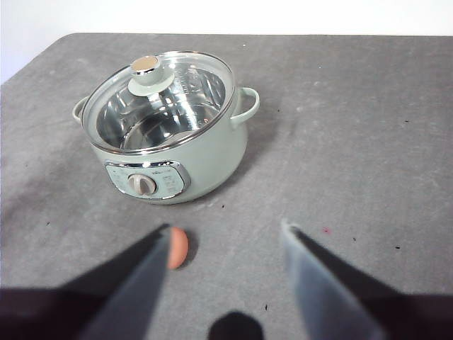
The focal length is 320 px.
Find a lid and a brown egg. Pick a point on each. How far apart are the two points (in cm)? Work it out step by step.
Lid: at (159, 102), depth ≈ 55.7 cm
Brown egg: at (178, 251), depth ≈ 42.8 cm
Offset across the image ≈ 23.3 cm
Depth offset = 55.7 - 42.8 = 12.9 cm
Straight-line distance = √(offset across the image² + depth offset²) = √(23.3² + 12.9²) = 26.6 cm
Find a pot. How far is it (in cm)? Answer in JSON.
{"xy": [163, 123], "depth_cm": 58.1}
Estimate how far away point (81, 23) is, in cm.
100.0
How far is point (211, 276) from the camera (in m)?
0.429
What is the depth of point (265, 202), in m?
0.490
